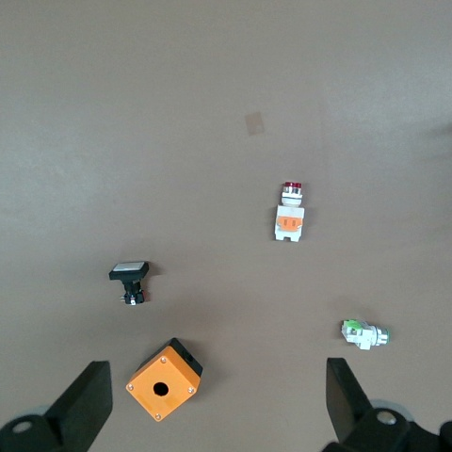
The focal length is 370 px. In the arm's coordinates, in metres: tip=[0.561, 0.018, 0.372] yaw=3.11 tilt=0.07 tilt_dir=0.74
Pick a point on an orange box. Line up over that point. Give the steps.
Orange box: pixel (167, 380)
Going straight down, the gripper lands at: (250, 236)
Gap right in the image ≈ -0.117 m
Gap up in the image ≈ -0.191 m
Image right, in the arm's axes = (cos(yaw), sin(yaw)) = (cos(3.11), sin(3.11)) = (-1.000, 0.032)
Image up, in the arm's axes = (-sin(yaw), cos(yaw)) = (-0.032, -1.000)
Move = gap right * image right + gap up * image up = -0.117 * (-1.000, 0.032) + (-0.191) * (-0.032, -1.000) = (0.123, 0.187) m
New position = tip + move = (0.561, 0.018) + (0.123, 0.187) = (0.684, 0.205) m
Distance to move = sqrt(0.123^2 + 0.187^2) = 0.224 m
Lined up before moving (within 0.02 m)? 0.224 >= 0.02, so no
